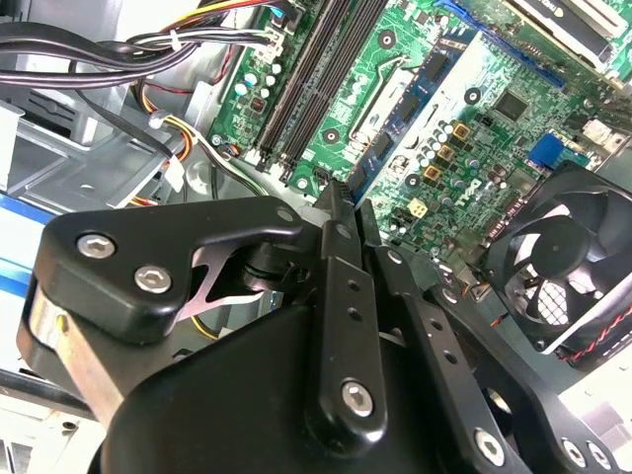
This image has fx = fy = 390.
Q: in the picture how much farther away the surface at (487,279) is than the surface at (319,333)
Answer in a sentence.
A: Along the optical axis, the surface at (487,279) is offset behind the surface at (319,333) by 19.7 centimeters.
Q: in the picture how much farther away the surface at (429,358) is than the surface at (286,431)
Answer in a sentence.
A: Along the optical axis, the surface at (429,358) is offset behind the surface at (286,431) by 2.1 centimeters.
Q: How far does the surface at (286,431) sit from the surface at (436,432)? Answer in a sentence.
A: The surface at (436,432) and the surface at (286,431) sit about 2.9 centimeters from each other.
